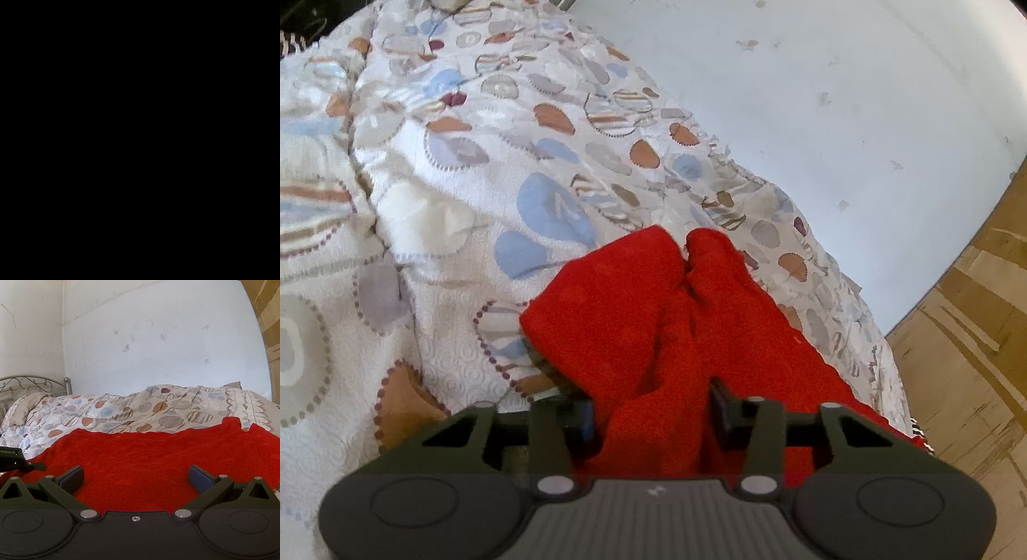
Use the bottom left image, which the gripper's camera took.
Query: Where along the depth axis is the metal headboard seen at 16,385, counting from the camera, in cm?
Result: 128 centimetres.
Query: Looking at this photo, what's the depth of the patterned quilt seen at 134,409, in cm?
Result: 64 centimetres.
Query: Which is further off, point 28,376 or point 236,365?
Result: Point 28,376.
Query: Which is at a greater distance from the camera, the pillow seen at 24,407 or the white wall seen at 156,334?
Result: The white wall.
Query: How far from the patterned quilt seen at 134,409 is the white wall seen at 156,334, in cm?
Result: 113 centimetres.
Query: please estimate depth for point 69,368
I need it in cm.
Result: 194 centimetres.
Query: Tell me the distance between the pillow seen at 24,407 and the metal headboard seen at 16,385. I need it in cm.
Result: 71 centimetres.
